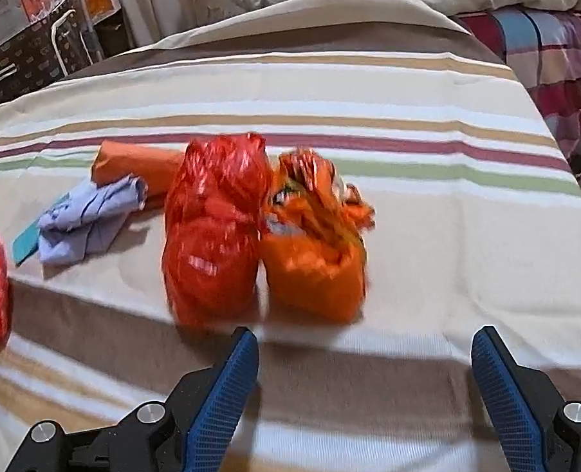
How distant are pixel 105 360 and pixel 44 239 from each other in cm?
8.5

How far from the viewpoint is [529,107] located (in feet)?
0.711

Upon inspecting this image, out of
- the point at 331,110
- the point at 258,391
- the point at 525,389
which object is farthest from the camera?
the point at 331,110

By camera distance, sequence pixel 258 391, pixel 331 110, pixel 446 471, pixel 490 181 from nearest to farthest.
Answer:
1. pixel 446 471
2. pixel 258 391
3. pixel 490 181
4. pixel 331 110

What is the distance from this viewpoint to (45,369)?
14.5 centimetres

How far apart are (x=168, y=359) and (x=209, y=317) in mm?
26

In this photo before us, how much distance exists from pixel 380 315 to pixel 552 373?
2.59 inches

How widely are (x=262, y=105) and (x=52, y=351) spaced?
0.191m

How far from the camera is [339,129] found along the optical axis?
8.61 inches

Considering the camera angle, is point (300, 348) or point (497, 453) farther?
point (300, 348)

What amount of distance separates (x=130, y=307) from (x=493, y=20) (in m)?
0.485

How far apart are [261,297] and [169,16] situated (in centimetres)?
194.9

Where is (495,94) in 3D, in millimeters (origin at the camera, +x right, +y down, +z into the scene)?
(133, -97, 228)

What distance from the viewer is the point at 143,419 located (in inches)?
3.10

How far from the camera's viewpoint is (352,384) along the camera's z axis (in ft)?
0.403

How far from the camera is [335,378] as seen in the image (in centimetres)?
12.5

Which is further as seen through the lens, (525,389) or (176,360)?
(176,360)

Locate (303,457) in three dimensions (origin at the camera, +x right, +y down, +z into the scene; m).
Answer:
(0.001, 0.068, 0.110)

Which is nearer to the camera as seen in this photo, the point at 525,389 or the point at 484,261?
the point at 525,389

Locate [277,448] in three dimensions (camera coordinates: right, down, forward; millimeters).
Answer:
(-7, 67, 113)

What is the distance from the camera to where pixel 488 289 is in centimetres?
13.5

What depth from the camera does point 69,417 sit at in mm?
129

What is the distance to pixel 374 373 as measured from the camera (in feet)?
0.405
